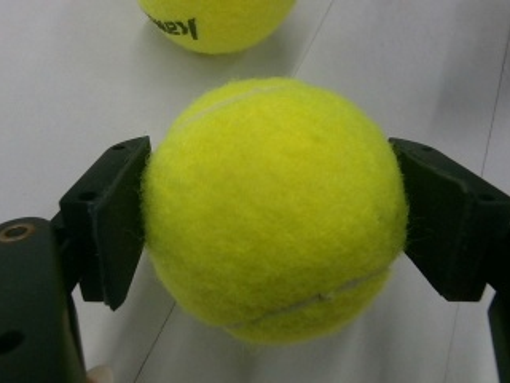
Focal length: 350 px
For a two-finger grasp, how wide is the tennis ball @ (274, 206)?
about 5.1 cm

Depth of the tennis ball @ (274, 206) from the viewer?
about 5.8 cm

